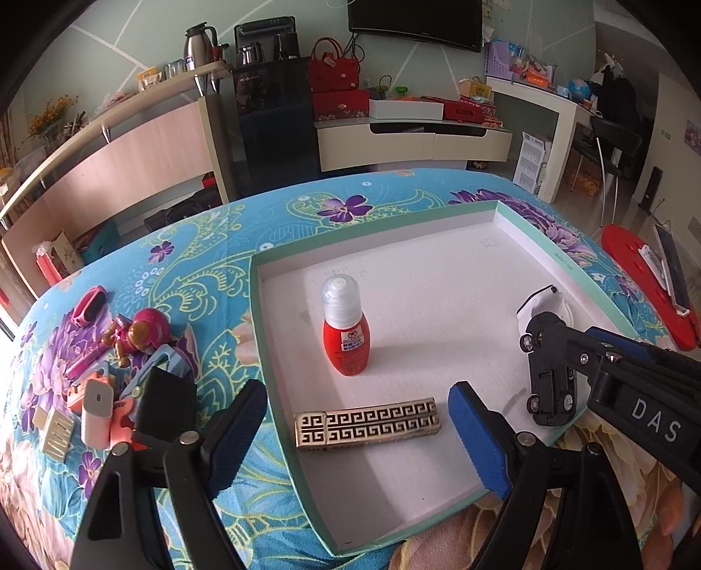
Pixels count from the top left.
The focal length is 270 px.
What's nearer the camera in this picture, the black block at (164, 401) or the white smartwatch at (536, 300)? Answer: That's the black block.
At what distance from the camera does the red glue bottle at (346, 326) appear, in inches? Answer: Roughly 5.4 inches from the viewpoint.
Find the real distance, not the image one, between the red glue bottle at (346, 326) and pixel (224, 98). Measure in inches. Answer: I get 58.0 inches.
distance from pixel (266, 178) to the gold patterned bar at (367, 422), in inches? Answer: I'd say 48.8 inches.
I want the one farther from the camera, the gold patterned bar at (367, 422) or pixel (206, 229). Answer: That's pixel (206, 229).
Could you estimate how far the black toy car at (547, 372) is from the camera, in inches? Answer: I'd estimate 5.4 inches.
